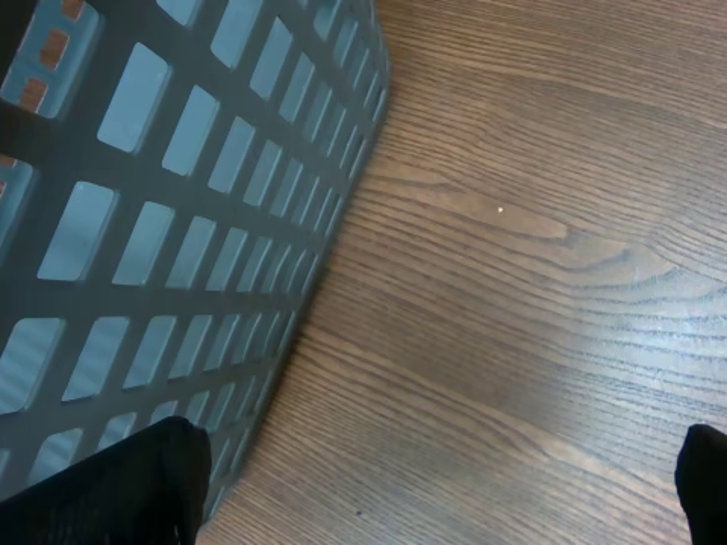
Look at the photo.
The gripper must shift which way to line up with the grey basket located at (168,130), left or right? left
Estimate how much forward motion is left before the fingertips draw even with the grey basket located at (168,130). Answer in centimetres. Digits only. 7.3
